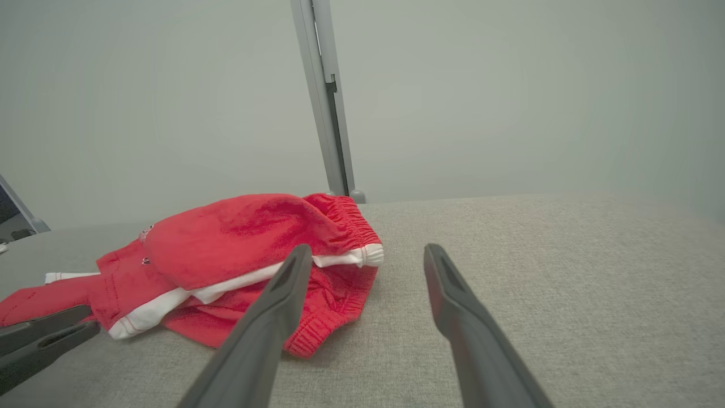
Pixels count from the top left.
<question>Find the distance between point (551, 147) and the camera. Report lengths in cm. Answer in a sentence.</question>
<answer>The photo places point (551, 147) at a depth of 61.2 centimetres.</answer>
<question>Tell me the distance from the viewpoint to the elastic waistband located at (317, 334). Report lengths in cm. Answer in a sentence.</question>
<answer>The z-distance from the camera to the elastic waistband located at (317, 334) is 16.4 centimetres.</answer>
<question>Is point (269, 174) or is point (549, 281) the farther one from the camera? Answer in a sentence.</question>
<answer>Of point (269, 174) and point (549, 281), the more remote from the camera is point (269, 174).</answer>
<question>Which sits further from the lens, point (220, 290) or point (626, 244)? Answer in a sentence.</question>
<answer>When point (626, 244) and point (220, 290) are compared by camera distance, the farther is point (626, 244).</answer>
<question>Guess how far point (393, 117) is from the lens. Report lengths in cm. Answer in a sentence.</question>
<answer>Point (393, 117) lies at roughly 61.1 centimetres from the camera.</answer>
